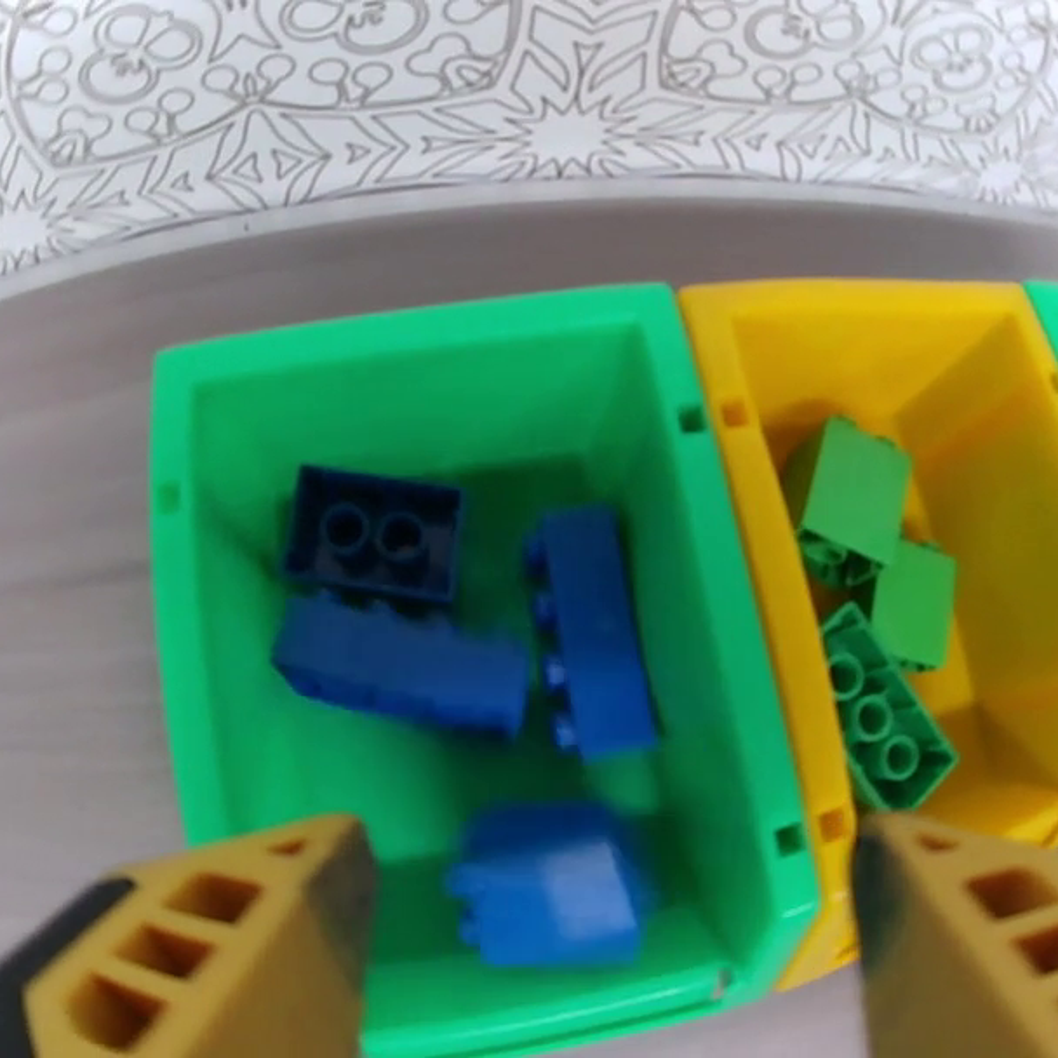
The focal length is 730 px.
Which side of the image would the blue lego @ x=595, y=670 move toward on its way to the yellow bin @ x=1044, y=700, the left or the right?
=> right
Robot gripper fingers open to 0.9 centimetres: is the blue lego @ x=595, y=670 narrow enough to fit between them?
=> Nope
